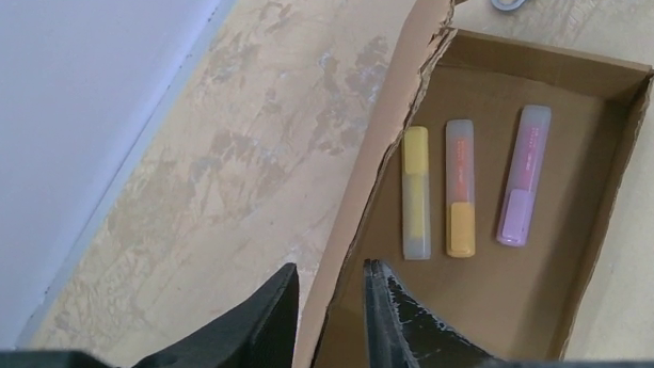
- Is there more horizontal room between the box at [506, 294] and the left edge of the photo than between it and the right edge?
- Yes.
- Where, left or right, would the purple highlighter at [522, 184] be in a left-right mirrored copy of the picture?
- Left.
- In a copy of this image mirrored top-to-bottom, is the yellow highlighter at [415, 145] to the left or right of the purple highlighter at [522, 184]?
- Left.
- If the left and right halves of the photo were swapped, would the part of the box at [506, 294] end up in the right half?
- No.
